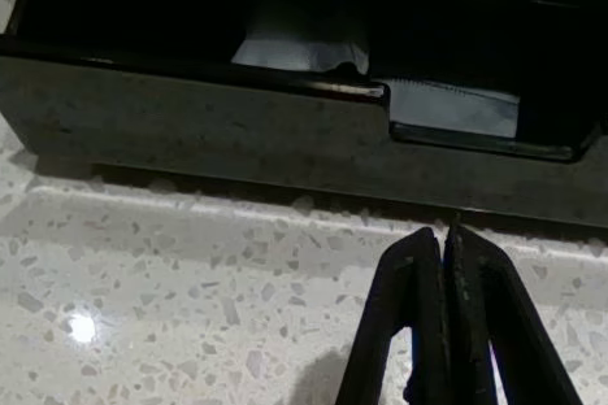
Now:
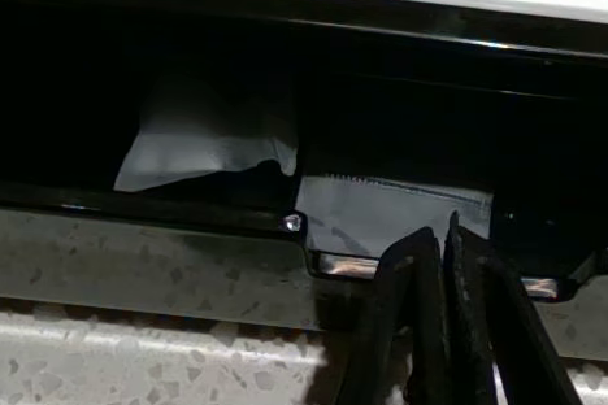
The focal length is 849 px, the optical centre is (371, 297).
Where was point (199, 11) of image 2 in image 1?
out of view
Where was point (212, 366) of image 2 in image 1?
[293, 231]
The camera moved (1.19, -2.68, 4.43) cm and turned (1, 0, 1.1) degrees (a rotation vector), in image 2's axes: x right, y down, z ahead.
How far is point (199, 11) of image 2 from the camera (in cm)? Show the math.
Same point in image 1: out of view, so can't triangulate
Depth by eye ≈ 12.1 cm
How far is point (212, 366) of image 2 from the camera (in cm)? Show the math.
Same point in image 1: (293, 231)
Lens distortion: small
Corrected for the turn = (293, 231) rotated by (-1, 0, -1.1) degrees = (292, 247)
Disparity in y = 247 - 366 = -119 px
Pixels from centre = 247 - 297 = -50 px
Depth = (focal length · move down - pixels from centre · move ahead) / disparity = (849 · (-2.68) - (-50) · 4.43) / (-119) = (-2275.32 - (-221.5)) / (-119) = -2053.82 / (-119) = 17.3 cm
